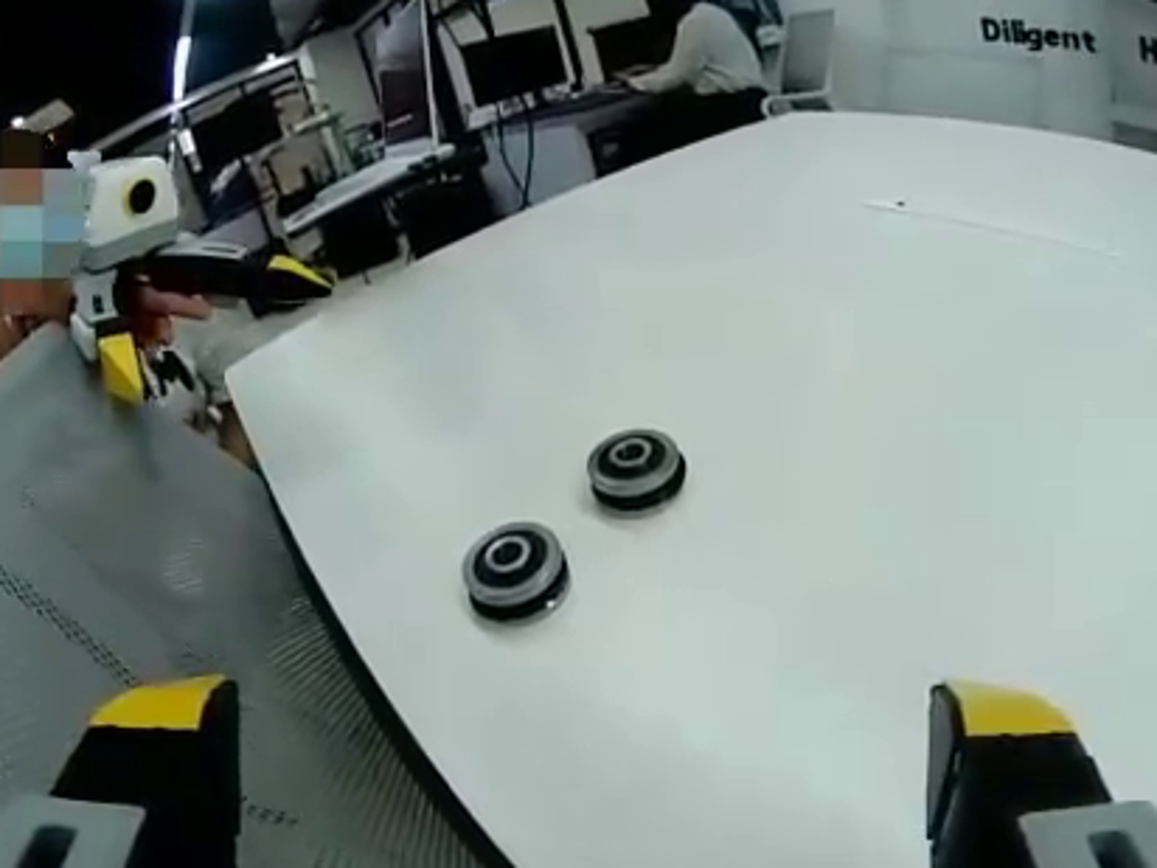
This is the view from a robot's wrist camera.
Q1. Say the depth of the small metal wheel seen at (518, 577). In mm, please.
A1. Maybe 226 millimetres.

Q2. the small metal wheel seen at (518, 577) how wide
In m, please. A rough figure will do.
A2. Close to 0.04 metres.

